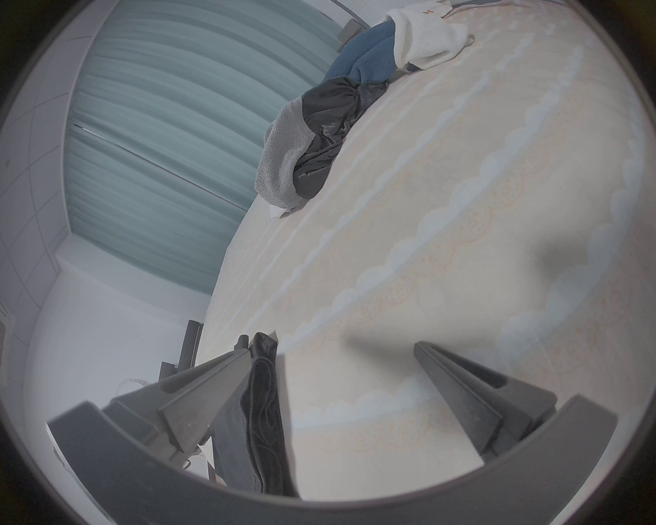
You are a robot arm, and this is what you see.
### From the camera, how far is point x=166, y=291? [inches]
74.9in

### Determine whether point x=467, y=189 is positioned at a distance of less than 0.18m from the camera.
Yep

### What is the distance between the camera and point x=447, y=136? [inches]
4.2in

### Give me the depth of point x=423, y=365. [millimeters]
72mm

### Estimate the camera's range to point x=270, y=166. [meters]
0.246m

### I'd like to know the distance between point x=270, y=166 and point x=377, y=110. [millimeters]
195mm

